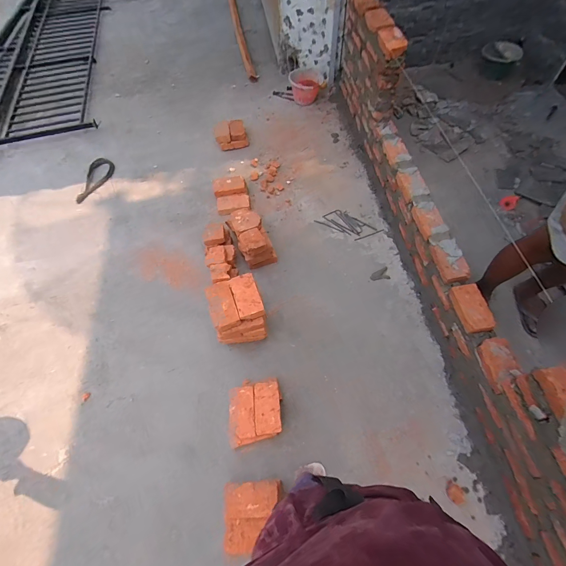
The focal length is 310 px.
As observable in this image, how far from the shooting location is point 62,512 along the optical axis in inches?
45.41

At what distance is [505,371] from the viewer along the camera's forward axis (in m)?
1.072

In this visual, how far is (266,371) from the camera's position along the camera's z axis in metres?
1.363

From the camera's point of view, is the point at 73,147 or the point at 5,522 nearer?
the point at 5,522

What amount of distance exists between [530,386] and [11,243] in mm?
2644

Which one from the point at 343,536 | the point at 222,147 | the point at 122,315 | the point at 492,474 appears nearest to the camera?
the point at 343,536

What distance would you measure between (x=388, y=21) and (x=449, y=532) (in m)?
2.000

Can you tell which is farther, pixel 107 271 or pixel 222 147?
pixel 222 147

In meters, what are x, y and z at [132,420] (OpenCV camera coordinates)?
(-0.653, 0.599, 1.320)

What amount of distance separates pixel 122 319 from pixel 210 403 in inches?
25.61

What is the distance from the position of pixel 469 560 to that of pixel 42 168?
2.840 meters

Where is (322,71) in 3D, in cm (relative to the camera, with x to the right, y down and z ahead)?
(29.7, -158.5, 234.0)

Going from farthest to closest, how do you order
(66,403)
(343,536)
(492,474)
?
(66,403)
(492,474)
(343,536)

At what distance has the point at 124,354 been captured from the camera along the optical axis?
1.468 m

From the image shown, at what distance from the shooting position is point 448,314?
4.254 feet

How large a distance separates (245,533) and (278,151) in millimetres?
2091

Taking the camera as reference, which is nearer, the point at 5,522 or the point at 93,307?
the point at 5,522

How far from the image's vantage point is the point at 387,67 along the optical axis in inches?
60.18

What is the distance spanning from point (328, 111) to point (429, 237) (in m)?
1.327

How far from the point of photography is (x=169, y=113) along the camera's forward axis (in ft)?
8.125

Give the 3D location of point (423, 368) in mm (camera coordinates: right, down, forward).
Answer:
(641, 393, 1409)

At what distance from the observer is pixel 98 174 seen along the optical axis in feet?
6.859

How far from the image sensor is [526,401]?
3.035ft
